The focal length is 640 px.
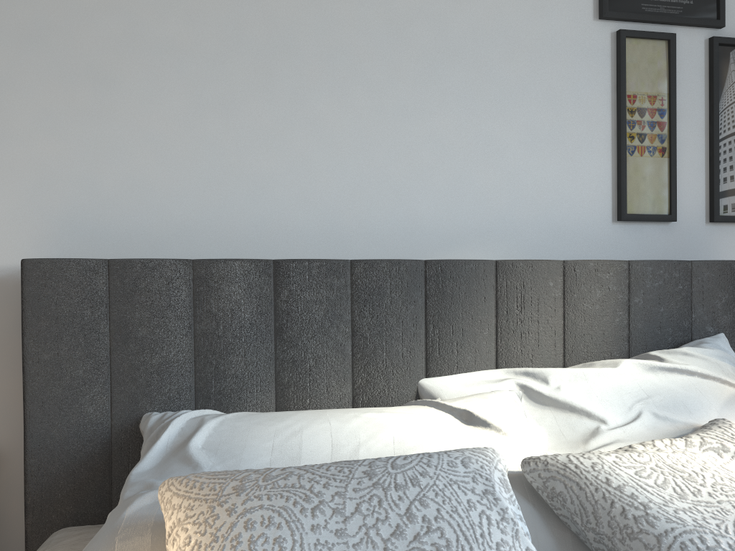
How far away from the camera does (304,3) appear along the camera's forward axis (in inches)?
60.5

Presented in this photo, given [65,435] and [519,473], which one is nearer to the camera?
[519,473]

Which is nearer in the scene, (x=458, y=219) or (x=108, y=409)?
(x=108, y=409)

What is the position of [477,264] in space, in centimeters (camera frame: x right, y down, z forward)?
(25, -5, 145)

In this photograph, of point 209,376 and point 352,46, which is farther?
point 352,46

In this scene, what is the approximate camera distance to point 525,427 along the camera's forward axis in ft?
3.94

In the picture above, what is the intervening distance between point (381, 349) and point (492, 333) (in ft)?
0.86

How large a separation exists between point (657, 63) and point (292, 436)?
1.37 m

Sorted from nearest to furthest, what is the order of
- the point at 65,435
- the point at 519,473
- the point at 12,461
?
the point at 519,473 < the point at 65,435 < the point at 12,461

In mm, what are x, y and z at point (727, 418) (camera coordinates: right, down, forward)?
(716, 262, 1266)

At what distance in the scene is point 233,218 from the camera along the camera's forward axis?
1510mm

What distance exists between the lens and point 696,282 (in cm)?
156

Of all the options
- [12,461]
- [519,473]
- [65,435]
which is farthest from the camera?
[12,461]

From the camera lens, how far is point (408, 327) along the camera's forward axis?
142 cm

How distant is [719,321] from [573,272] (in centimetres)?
40

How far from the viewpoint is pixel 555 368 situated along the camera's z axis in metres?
1.40

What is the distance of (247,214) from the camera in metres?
1.52

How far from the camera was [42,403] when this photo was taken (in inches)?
50.5

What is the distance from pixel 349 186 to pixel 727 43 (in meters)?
1.12

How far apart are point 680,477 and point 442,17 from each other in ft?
3.91

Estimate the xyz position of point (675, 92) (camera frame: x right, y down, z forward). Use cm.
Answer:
(82, -52, 170)

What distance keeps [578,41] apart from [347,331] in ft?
3.25

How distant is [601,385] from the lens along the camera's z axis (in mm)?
1362
